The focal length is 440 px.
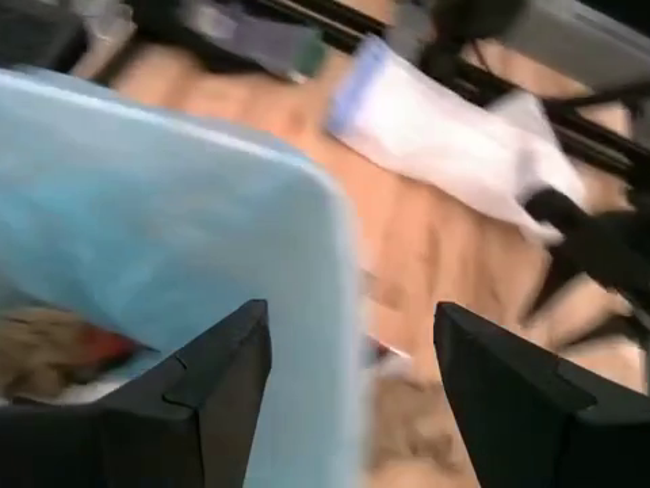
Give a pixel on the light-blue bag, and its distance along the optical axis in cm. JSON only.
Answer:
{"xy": [85, 204], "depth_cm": 19.8}

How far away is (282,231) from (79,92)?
3.64 inches

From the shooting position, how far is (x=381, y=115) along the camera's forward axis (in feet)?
1.890

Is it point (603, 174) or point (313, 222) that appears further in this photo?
point (603, 174)

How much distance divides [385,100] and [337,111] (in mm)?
78

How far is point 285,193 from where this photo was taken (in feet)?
0.583

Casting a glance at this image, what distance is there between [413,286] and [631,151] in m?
0.473

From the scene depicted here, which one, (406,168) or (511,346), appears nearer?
(511,346)

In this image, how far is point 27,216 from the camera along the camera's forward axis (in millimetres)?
207

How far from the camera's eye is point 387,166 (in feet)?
1.867

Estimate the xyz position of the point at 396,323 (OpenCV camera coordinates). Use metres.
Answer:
(0.077, 0.086, 0.477)

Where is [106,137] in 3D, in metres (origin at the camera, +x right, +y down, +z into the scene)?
(-0.085, -0.041, 0.169)

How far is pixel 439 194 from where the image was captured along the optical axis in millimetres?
574

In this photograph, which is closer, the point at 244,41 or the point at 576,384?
the point at 576,384

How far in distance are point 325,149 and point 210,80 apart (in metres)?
0.169

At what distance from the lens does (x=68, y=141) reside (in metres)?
0.172

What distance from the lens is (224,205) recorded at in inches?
7.48

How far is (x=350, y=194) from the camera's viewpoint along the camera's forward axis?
534 mm
